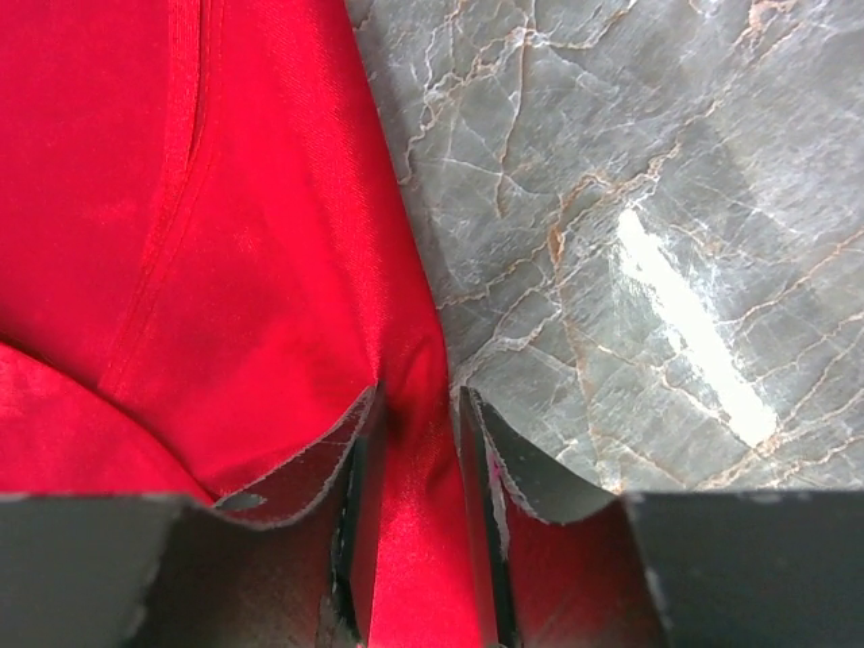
Input: sideways move needed to align with the red cloth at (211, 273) in inches? Roughly is fine. Return JSON. Use signs: + is right.
Output: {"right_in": -3}
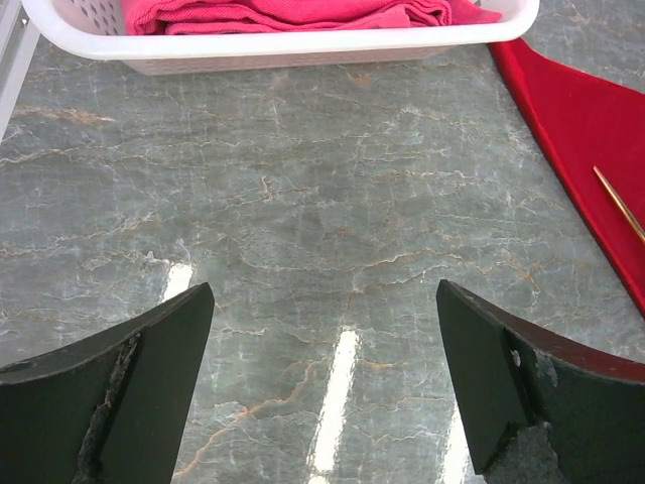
Input: sideways move needed to align with the basket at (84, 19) in inches? Roughly is fine. Return JSON. Count right as positive.
Output: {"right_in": -6}
